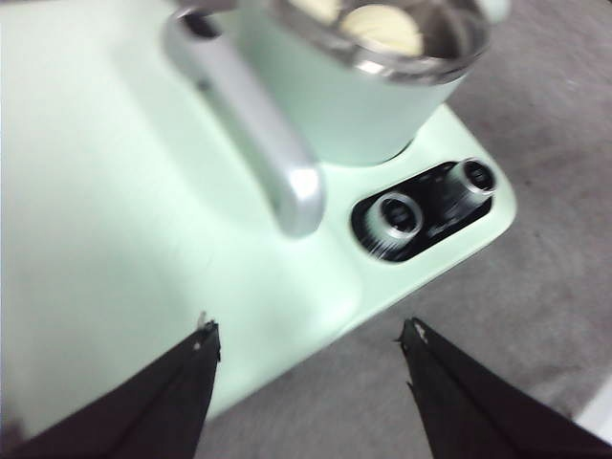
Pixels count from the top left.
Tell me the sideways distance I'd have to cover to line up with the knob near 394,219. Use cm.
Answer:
Right by 5.1 centimeters
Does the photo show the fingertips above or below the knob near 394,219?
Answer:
Below
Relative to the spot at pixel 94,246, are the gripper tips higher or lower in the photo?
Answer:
Lower
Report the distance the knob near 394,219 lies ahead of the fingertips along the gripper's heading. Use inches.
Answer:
6.1 inches
